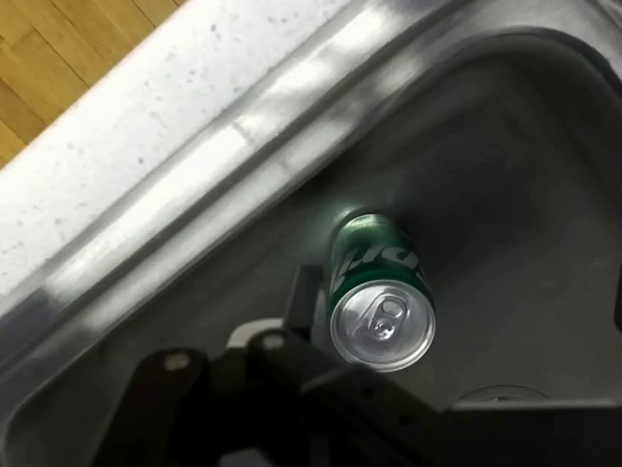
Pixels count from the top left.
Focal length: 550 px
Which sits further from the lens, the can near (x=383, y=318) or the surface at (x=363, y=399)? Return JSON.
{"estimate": "can near (x=383, y=318)"}
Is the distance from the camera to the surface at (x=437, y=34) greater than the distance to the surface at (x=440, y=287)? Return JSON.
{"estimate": false}
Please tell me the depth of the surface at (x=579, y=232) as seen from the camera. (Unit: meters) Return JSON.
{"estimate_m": 0.357}
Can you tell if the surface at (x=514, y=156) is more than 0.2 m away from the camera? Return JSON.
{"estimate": true}
